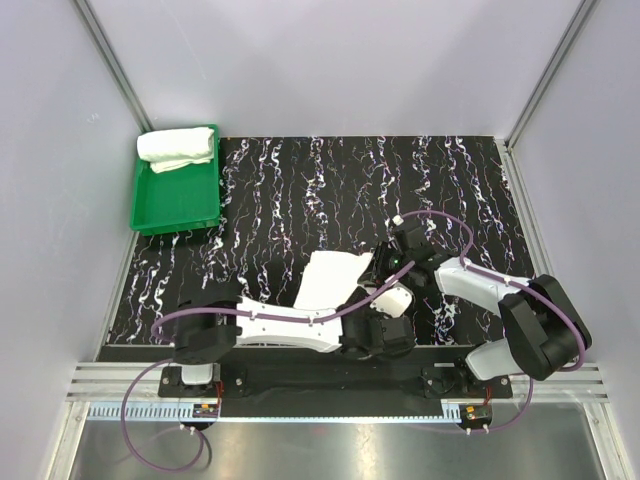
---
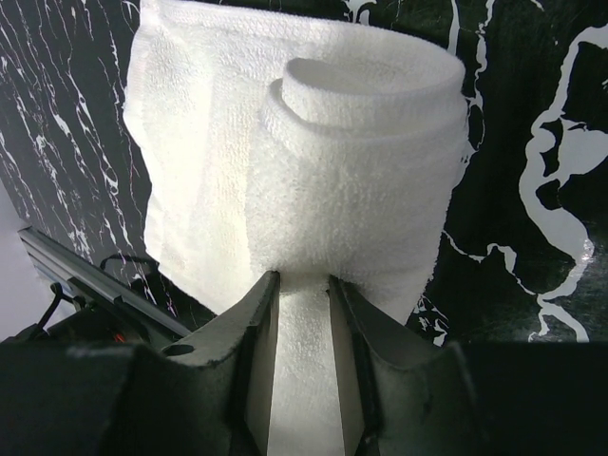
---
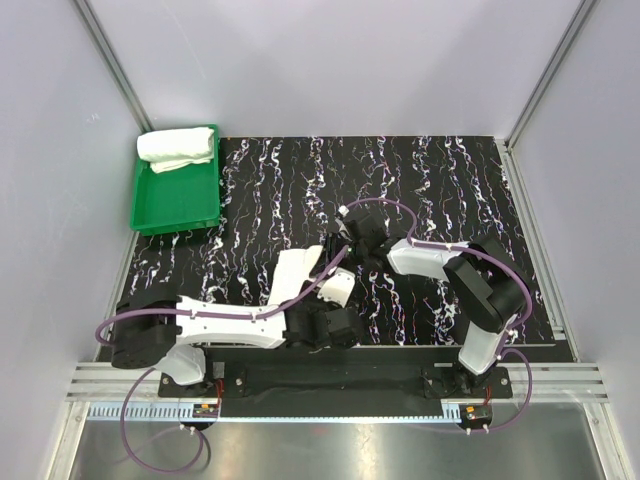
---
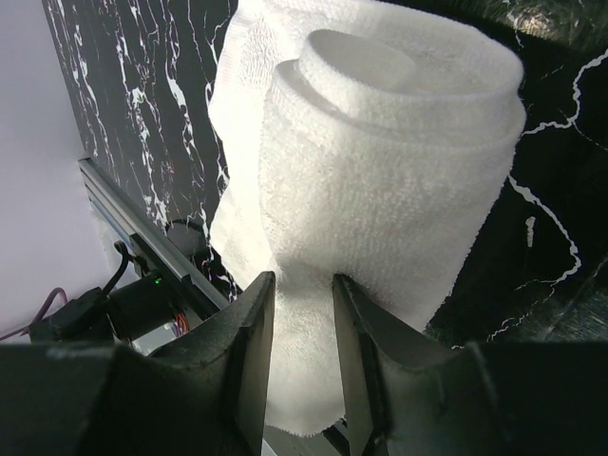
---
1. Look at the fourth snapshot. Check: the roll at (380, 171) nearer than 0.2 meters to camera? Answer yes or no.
yes
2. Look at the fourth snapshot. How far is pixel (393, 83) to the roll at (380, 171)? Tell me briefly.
About 0.025 meters, straight-line.
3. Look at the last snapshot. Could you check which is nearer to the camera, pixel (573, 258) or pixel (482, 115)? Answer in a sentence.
The nearer one is pixel (482, 115).
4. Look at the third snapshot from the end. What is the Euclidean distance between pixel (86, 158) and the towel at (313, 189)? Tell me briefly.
Around 0.303 meters.
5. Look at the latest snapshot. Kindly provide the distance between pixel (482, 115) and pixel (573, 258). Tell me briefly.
Roughly 0.061 meters in a straight line.
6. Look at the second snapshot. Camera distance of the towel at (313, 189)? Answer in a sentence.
It's about 0.115 meters away.
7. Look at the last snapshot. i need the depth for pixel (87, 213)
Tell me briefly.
Somewhere near 0.655 meters.
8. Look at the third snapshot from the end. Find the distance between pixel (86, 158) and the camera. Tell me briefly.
0.335 meters from the camera.
